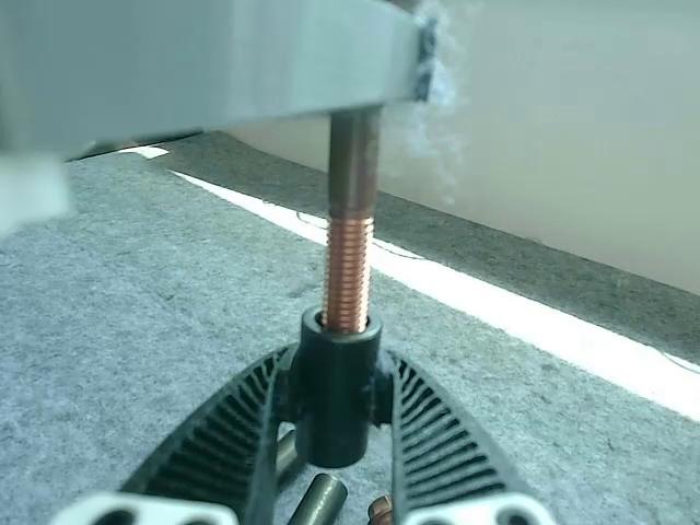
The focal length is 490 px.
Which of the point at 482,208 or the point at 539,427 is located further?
the point at 482,208

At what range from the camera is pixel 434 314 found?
14.71 inches

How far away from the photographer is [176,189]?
55.8cm

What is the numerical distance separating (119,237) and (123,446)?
0.25 meters

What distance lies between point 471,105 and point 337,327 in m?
0.42

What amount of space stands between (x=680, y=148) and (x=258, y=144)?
510 mm

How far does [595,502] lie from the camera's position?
0.24 m

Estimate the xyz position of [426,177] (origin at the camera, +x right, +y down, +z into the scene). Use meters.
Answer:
(0.070, -0.095, 0.546)

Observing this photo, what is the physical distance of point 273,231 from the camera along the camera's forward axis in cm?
48.1

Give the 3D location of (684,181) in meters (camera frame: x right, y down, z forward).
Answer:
(0.258, -0.066, 0.397)

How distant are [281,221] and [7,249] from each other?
0.24 meters

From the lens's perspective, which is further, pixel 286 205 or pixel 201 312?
pixel 286 205

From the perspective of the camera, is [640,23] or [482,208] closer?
[640,23]

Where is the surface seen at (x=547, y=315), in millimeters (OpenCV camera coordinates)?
(141, 40, 379)

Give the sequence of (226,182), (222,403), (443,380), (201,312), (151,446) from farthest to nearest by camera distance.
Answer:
(226,182) > (201,312) > (443,380) > (151,446) > (222,403)

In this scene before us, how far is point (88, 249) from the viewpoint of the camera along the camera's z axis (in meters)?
0.43

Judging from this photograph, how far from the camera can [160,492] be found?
79 millimetres

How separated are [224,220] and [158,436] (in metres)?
0.27

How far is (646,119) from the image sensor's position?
1.305ft

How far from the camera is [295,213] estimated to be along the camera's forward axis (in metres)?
0.52

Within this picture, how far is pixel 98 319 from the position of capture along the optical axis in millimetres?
349

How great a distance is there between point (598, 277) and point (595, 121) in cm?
13.3

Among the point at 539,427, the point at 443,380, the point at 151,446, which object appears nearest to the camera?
the point at 151,446
